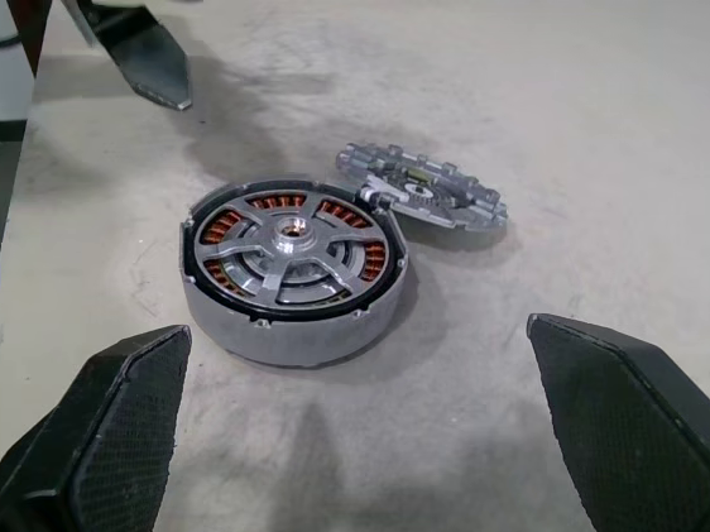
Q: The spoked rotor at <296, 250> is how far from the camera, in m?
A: 0.207
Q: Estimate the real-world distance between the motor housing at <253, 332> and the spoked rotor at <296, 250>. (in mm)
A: 44
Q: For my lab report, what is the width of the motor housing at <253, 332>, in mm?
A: 89
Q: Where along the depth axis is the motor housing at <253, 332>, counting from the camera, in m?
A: 0.181
